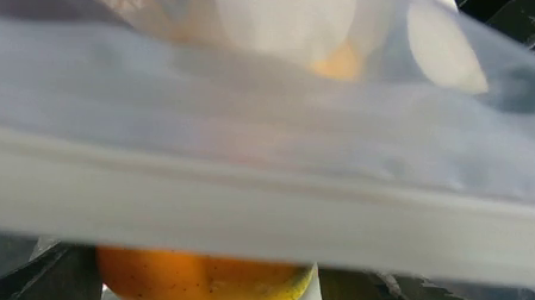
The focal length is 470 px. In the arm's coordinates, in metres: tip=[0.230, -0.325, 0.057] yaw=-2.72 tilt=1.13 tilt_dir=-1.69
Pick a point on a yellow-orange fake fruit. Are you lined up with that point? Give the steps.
Yellow-orange fake fruit: pixel (190, 293)
Where the gripper would land if lowered straight down: (120, 223)
Offset right in the image ≈ -0.029 m, ignoring height (the point only appears right of the landing spot because of the viewpoint)
Offset up in the image ≈ -0.011 m
Image right, in the arm's axes = (cos(yaw), sin(yaw)) = (cos(-2.72), sin(-2.72)) = (-0.912, -0.409)
Image up, in the arm's axes = (-sin(yaw), cos(yaw)) = (0.409, -0.912)
Move = offset right × image right + offset up × image up = -0.029 × (-0.912, -0.409) + (-0.011) × (0.409, -0.912) = (0.022, 0.022) m
Goal = tip + move = (0.230, -0.325) + (0.022, 0.022) = (0.252, -0.303) m
Distance to move = √(0.022² + 0.022²) = 0.031 m
Lined up (within 0.02 m)? 0.031 ≥ 0.02, so no
